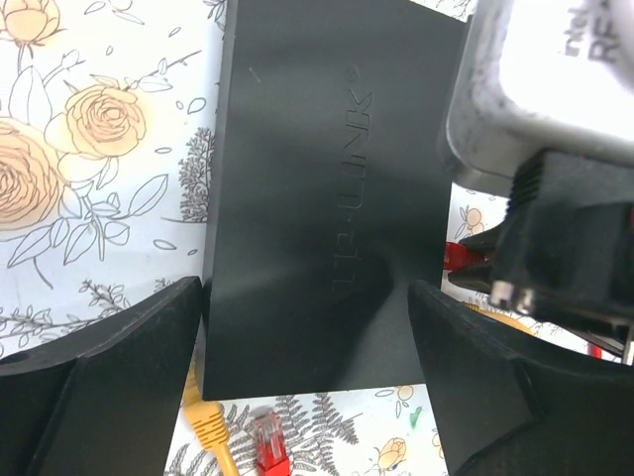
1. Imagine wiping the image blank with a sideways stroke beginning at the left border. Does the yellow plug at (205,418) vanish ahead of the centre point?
Yes.
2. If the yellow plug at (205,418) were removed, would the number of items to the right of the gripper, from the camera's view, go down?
No.
